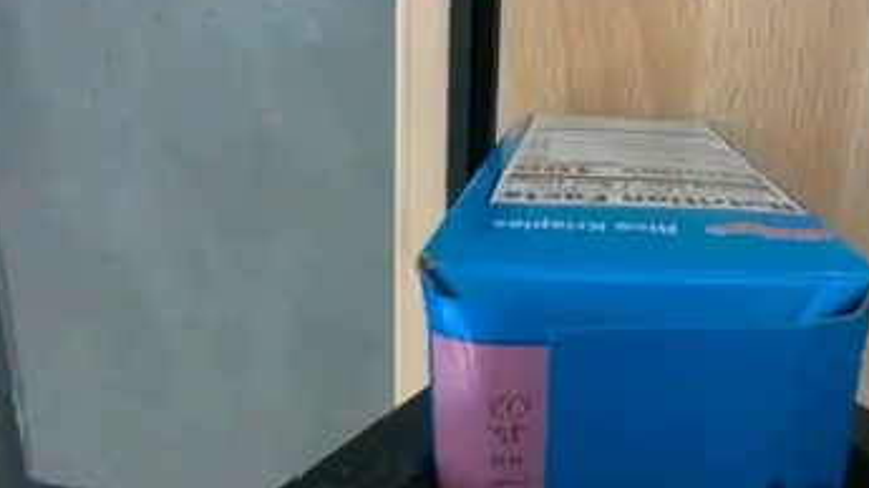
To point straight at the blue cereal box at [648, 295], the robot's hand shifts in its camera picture up.
